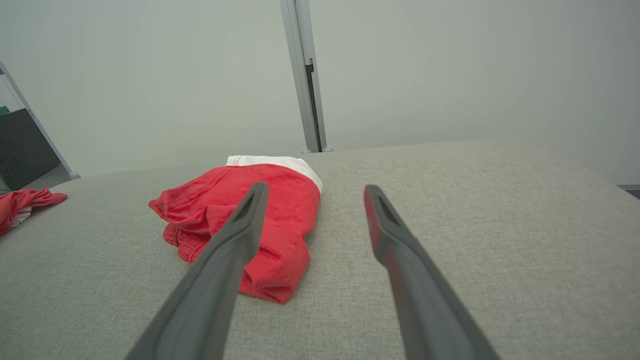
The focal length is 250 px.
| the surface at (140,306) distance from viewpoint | 215 millimetres |
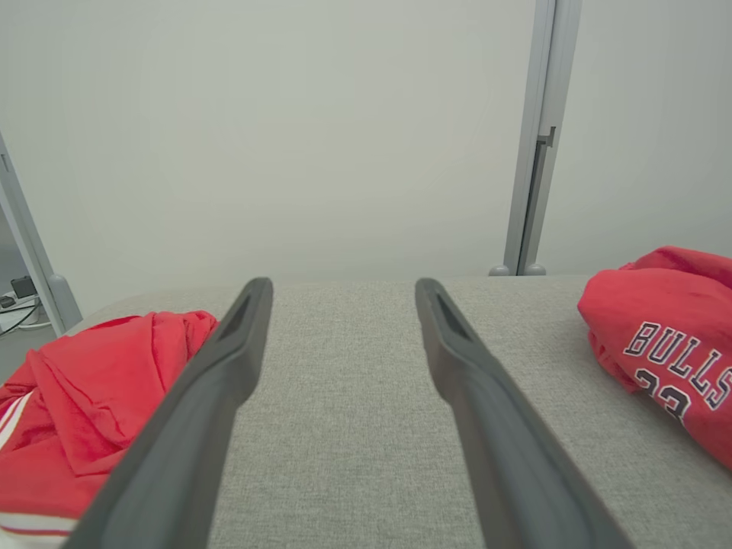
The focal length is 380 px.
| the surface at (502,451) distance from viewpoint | 63 millimetres |
